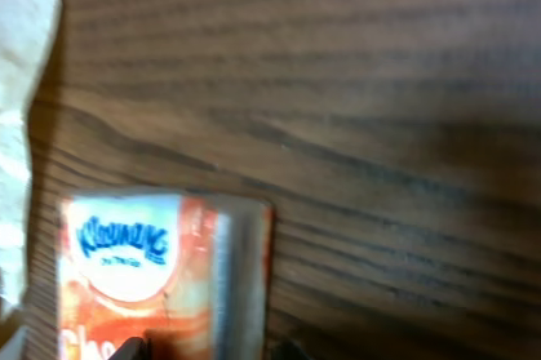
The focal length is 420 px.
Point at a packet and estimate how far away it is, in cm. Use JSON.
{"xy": [164, 248], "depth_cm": 9.4}
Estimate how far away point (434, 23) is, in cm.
8.3
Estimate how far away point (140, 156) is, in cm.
12.6
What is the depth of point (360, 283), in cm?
9.5
